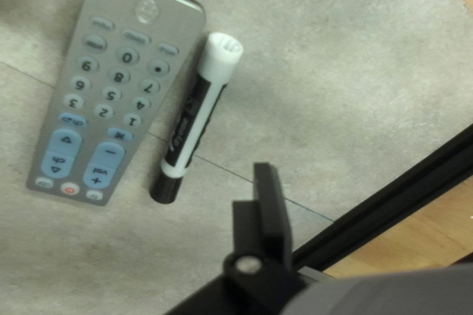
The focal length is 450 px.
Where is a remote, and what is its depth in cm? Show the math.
Location: (139, 21)
Edge pixels: (61, 72), (159, 105)
Apparent size = √((159 - 61)² + (105 - 72)²) = 103 px
Actual size ≈ 4.7 cm
Depth = focal length · actual size / apparent size = 450 · 4.7 / 103 = 20.5 cm
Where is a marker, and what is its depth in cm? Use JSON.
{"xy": [223, 48], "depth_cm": 21.6}
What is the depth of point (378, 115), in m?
0.276
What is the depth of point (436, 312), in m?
0.074
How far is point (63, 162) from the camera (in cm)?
25.2
